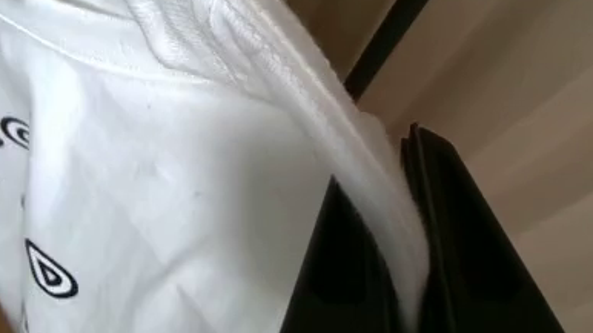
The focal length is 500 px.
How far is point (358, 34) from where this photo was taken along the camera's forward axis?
72.9cm

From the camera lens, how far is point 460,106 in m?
0.687

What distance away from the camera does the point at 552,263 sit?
0.771m

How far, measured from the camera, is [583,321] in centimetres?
81.1

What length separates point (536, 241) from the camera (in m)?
0.761

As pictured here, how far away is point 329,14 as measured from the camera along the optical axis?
0.738 m
